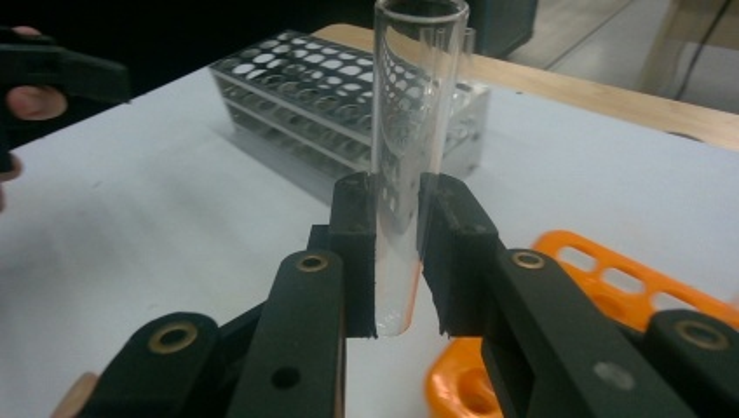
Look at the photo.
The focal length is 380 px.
What's the camera depth reading for point column 269, row 248? Use cm. Roughly 28.8 cm.
What's the camera depth reading for point column 705, row 168? Use cm. Roughly 29.9 cm.
What's the camera depth reading for point column 666, row 396? Use cm. Roughly 4.5 cm.
What's the camera depth reading for point column 675, row 296? Use cm. Roughly 17.5 cm.
What's the camera depth reading for point column 645, row 248? Use cm. Roughly 25.2 cm.
